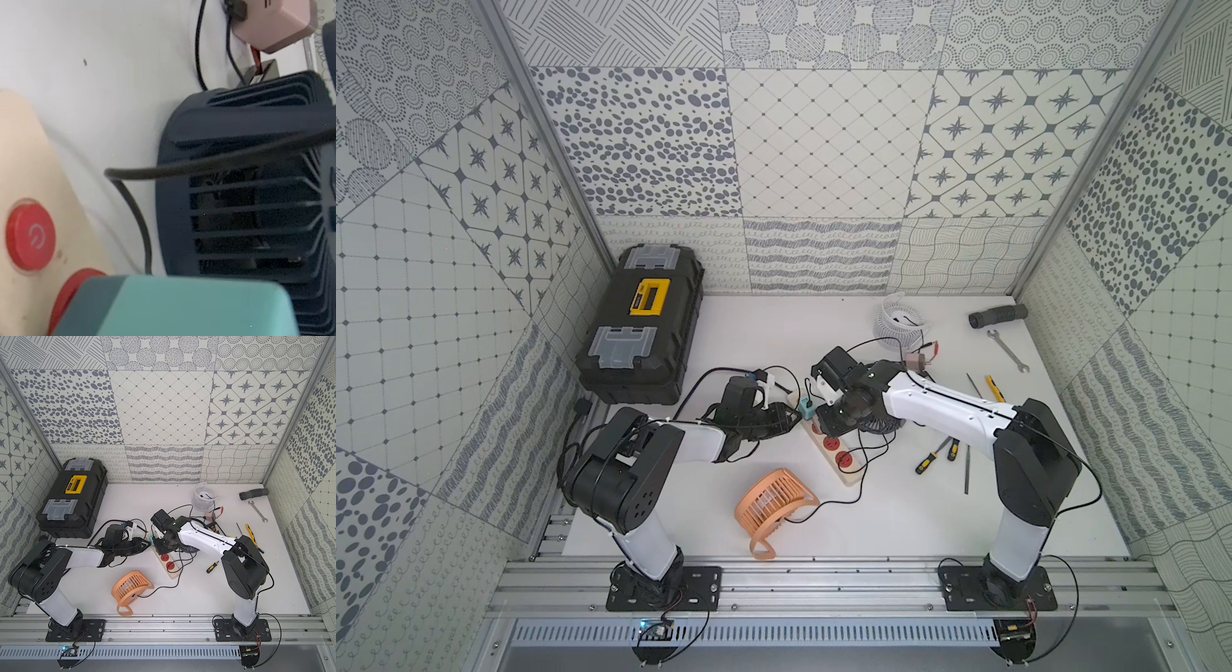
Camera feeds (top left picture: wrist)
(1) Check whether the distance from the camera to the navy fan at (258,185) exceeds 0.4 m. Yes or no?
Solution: No.
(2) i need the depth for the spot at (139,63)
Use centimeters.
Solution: Somewhere near 22.2 cm.
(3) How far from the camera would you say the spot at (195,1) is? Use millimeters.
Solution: It's roughly 303 mm from the lens.
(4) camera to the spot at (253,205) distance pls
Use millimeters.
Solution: That's 211 mm.
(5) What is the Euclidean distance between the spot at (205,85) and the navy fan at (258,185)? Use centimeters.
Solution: The distance is about 10.3 cm.
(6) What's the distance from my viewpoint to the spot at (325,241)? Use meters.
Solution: Maybe 0.225 m.
